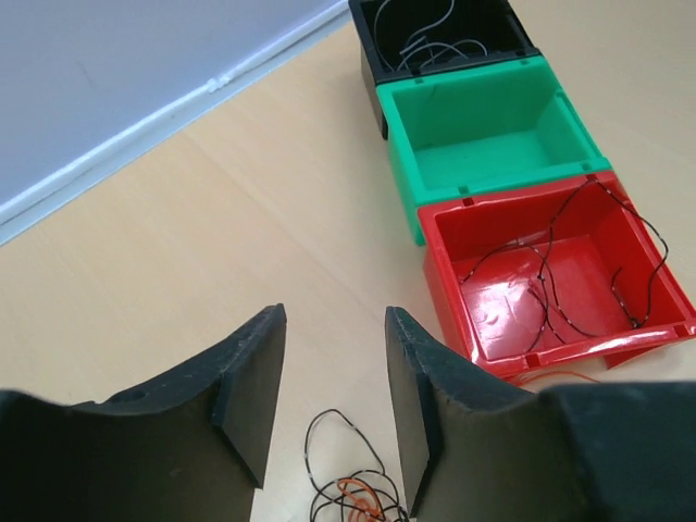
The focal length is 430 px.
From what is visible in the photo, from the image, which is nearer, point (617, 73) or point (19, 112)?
point (19, 112)

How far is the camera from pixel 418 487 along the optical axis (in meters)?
0.075

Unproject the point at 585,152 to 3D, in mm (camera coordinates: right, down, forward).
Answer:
(190, -93, 342)

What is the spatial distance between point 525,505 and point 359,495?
274 mm

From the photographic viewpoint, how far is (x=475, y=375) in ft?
0.279

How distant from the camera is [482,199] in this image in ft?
0.940

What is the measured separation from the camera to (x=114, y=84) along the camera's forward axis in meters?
0.404

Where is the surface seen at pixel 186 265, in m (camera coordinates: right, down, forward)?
(-0.141, -0.001, 0.363)

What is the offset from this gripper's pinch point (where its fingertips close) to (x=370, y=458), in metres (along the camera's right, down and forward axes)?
(0.019, 0.114, 0.139)

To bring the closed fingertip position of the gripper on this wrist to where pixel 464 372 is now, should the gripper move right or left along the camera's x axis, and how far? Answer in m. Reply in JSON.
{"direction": "right", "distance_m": 0.029}

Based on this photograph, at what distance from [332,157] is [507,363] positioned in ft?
0.848

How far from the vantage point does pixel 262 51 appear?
489 mm

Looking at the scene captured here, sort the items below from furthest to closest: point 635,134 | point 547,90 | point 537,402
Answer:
1. point 635,134
2. point 547,90
3. point 537,402

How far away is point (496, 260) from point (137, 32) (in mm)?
381

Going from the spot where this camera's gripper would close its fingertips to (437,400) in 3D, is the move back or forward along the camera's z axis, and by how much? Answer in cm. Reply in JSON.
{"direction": "back", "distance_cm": 8.1}

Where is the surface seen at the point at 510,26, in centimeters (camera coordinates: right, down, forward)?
(15.8, -23.8, 41.7)

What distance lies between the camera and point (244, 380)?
88 mm

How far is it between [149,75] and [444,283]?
36.6cm

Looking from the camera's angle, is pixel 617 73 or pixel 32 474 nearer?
pixel 32 474

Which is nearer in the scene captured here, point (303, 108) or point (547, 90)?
point (547, 90)

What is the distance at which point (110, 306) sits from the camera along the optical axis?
1.144 feet

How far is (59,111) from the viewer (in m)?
0.384

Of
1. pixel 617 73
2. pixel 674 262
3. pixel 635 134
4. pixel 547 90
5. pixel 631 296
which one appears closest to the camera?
pixel 631 296

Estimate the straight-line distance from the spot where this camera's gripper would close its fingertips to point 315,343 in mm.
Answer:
184

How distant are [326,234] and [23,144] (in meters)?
0.288

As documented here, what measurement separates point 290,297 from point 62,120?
27.6 cm

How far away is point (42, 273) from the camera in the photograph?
365 mm
